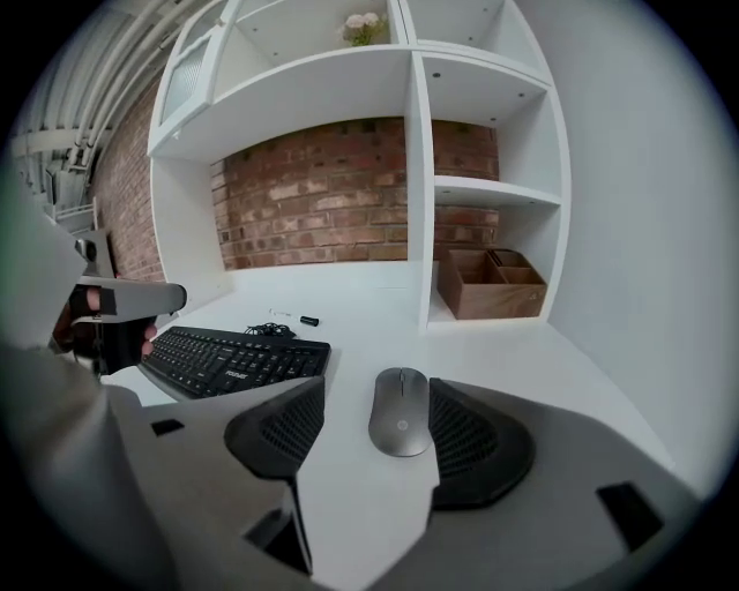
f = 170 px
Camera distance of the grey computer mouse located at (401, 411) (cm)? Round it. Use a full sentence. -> The grey computer mouse located at (401, 411) appears at a camera distance of 15cm.
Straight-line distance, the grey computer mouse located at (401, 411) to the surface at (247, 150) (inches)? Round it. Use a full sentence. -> distance from the grey computer mouse located at (401, 411) to the surface at (247, 150) is roughly 34in
